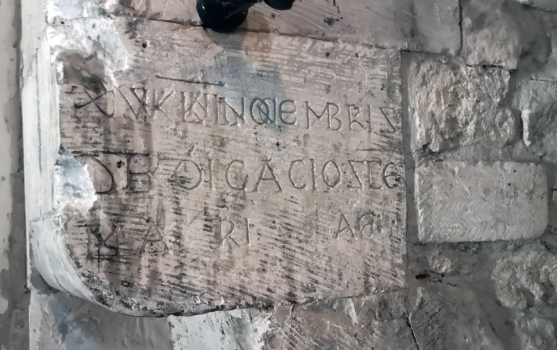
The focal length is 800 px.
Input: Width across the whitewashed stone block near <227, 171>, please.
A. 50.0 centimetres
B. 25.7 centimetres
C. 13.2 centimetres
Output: A. 50.0 centimetres
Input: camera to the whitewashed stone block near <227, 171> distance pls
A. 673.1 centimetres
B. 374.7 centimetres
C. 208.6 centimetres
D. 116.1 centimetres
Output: D. 116.1 centimetres
